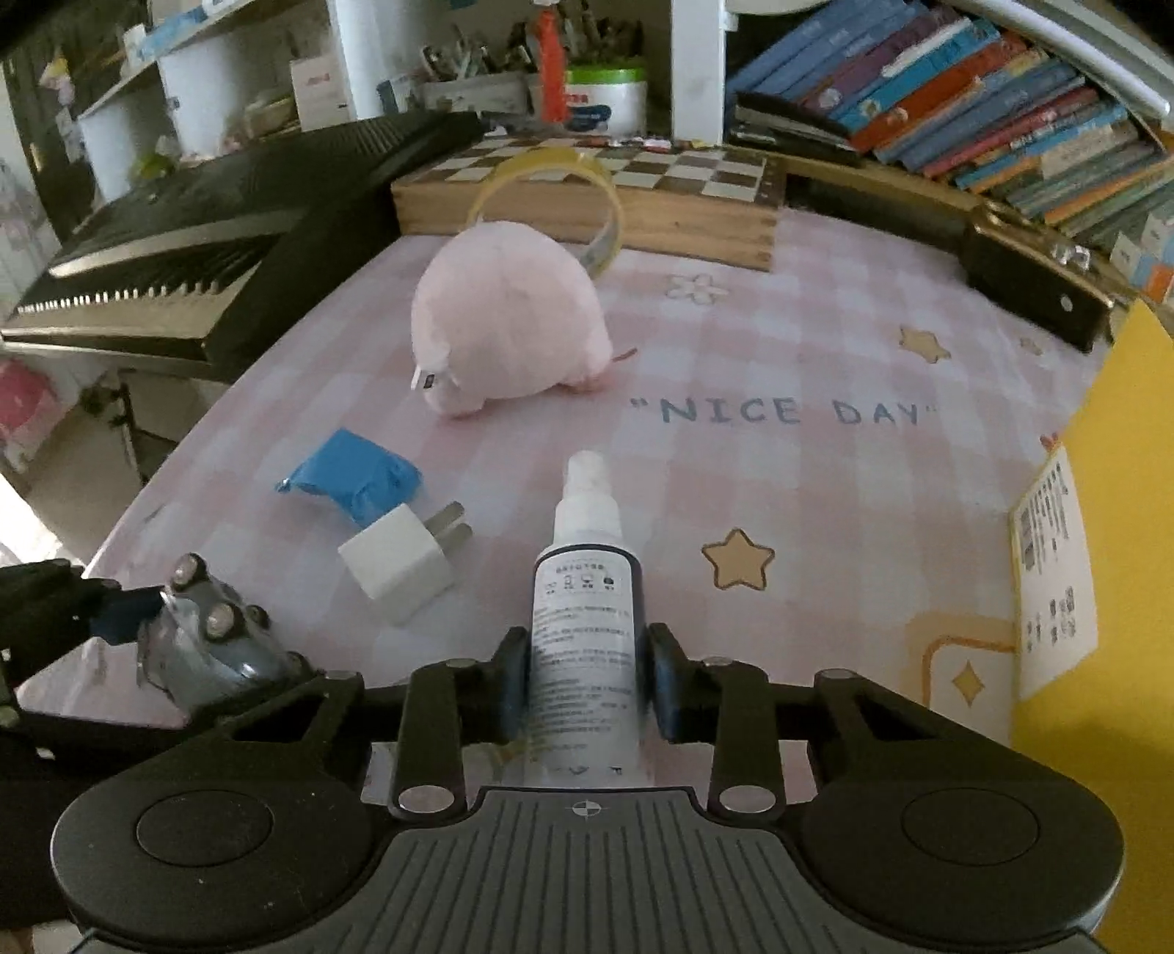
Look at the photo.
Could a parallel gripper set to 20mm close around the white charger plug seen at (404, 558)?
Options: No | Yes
No
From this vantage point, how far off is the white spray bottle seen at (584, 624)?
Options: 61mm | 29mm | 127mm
127mm
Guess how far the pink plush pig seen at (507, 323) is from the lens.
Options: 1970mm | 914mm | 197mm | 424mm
197mm
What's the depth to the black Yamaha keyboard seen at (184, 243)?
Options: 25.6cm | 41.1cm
41.1cm
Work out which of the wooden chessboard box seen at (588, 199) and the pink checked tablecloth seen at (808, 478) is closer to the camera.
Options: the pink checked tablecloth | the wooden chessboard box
the pink checked tablecloth
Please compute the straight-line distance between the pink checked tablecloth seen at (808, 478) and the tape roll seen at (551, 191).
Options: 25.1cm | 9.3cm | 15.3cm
25.1cm
